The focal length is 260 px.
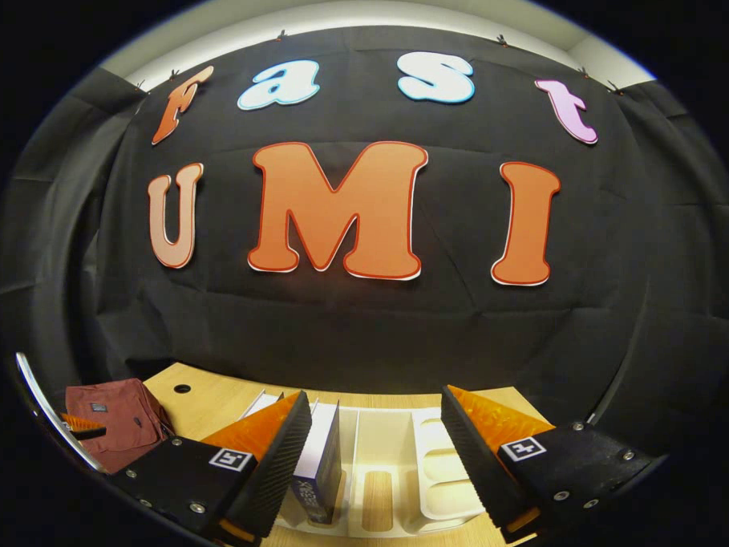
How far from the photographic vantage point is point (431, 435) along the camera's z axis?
285 mm

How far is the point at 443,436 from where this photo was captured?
0.282 meters

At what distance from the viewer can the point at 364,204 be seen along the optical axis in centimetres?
47.3

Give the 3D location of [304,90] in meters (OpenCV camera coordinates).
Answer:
(-0.149, -0.523, 0.476)

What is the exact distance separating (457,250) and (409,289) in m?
0.132

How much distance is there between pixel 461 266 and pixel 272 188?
0.429m

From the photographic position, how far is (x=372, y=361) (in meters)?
0.590

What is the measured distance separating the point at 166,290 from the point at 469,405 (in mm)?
826

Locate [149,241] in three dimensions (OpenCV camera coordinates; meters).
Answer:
(-0.662, -0.122, 0.584)

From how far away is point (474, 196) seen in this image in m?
0.461

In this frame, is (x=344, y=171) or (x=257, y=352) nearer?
(x=344, y=171)

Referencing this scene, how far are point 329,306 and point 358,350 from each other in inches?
5.53

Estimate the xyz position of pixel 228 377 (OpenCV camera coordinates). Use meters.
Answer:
(-0.424, 0.364, 0.666)

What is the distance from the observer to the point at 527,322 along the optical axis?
0.524 metres

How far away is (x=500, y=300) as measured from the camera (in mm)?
508

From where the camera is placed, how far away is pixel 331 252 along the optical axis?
50.2cm

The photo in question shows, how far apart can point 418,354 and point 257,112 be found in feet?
2.587

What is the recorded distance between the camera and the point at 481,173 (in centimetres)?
45.1

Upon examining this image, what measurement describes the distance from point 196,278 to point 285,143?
438mm

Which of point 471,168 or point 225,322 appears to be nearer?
point 471,168
